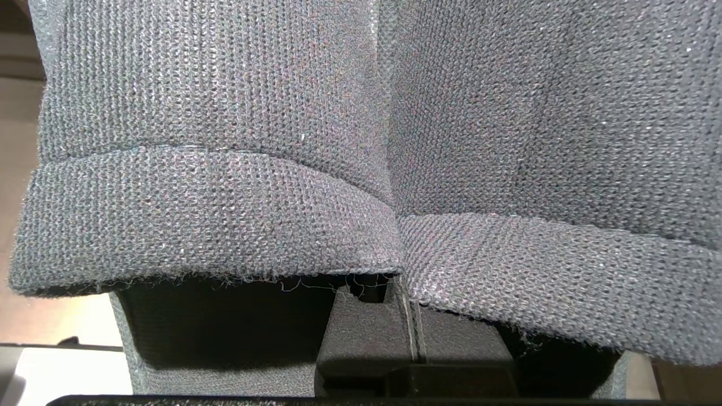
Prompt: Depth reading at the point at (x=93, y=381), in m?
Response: Around 0.394m.

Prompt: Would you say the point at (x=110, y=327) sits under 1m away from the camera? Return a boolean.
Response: True

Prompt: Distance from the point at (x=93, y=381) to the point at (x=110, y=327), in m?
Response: Around 0.310m.

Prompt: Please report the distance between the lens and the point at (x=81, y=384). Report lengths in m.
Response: Around 0.392m.

